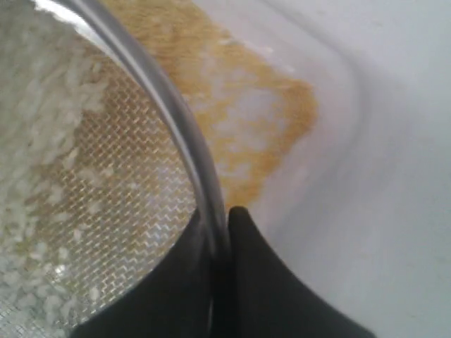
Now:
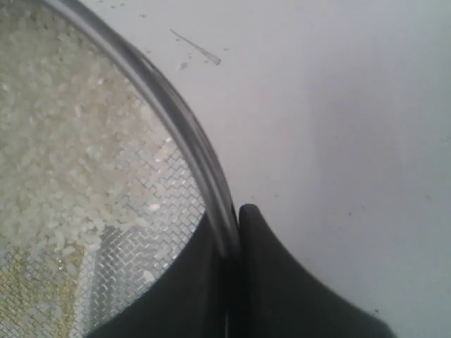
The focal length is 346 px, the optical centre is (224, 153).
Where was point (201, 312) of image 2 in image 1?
on the gripper
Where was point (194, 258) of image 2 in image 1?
on the gripper
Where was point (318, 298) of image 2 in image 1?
on the gripper
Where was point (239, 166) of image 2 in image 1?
out of view
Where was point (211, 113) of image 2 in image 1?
out of view
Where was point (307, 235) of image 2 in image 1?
out of view
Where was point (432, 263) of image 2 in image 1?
out of view
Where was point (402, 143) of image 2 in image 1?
out of view
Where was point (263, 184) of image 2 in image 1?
out of view
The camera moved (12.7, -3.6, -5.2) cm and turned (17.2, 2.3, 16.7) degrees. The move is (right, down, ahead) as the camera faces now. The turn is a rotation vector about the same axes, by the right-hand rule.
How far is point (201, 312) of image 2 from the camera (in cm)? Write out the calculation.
Match in image 1: it moves with the camera, so can't triangulate
Depth ~ 6.6 cm
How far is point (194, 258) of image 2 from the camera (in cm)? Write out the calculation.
Match in image 1: it moves with the camera, so can't triangulate
Depth ~ 8.9 cm
